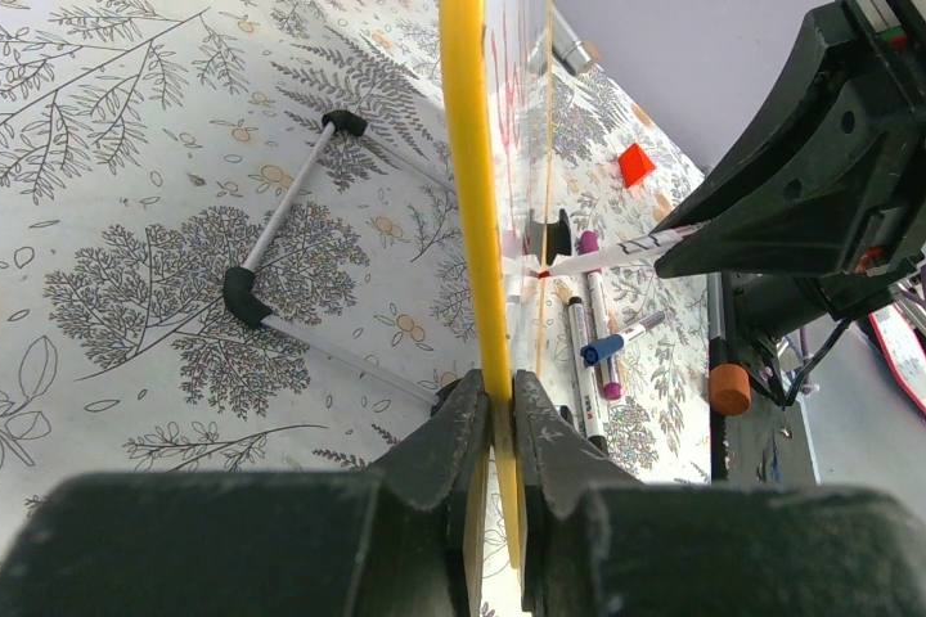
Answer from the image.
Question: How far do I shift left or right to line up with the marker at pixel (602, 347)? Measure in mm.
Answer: 59 to the right

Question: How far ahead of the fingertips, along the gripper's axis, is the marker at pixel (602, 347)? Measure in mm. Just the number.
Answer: 119

